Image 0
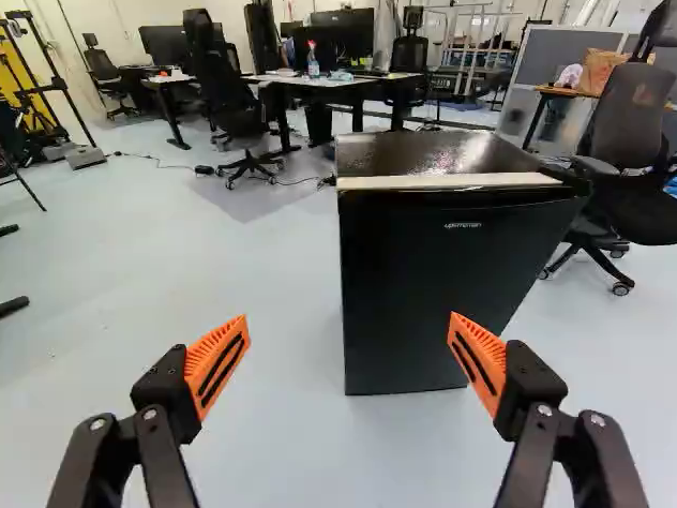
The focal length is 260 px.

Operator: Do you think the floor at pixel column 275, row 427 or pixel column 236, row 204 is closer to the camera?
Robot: The floor at pixel column 275, row 427
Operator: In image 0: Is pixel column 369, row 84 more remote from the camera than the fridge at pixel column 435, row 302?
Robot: Yes
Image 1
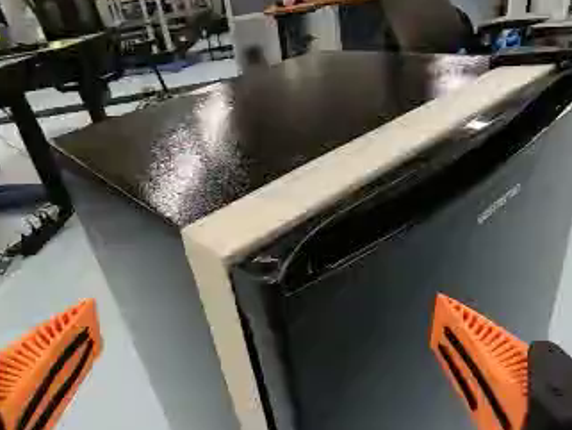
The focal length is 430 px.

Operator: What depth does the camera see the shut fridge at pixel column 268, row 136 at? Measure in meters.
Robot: Around 0.37 metres
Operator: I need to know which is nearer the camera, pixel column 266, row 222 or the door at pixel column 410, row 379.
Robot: Pixel column 266, row 222
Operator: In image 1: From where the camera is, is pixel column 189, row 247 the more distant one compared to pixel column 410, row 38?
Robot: No
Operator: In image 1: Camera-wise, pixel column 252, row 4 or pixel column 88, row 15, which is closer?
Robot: Pixel column 88, row 15
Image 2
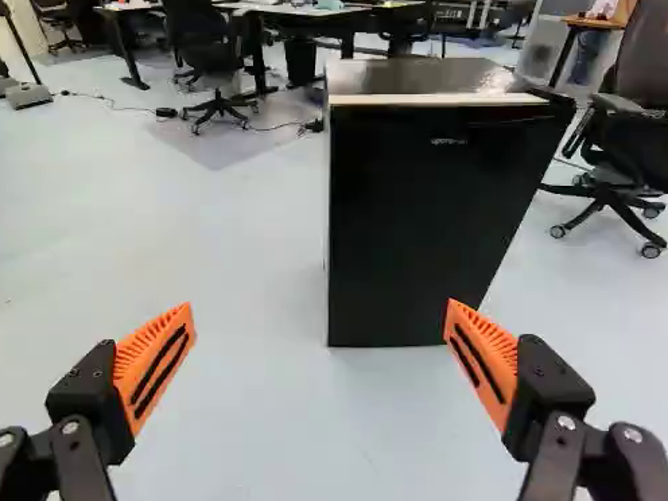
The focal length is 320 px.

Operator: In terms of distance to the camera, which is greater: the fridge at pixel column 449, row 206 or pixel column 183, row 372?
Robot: Pixel column 183, row 372
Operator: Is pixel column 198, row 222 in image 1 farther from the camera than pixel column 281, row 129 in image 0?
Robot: No
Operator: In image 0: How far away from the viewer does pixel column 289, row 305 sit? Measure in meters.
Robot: Around 1.26 metres
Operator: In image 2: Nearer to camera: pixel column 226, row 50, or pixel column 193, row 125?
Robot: Pixel column 226, row 50
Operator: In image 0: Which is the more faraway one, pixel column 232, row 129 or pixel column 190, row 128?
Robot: Pixel column 190, row 128
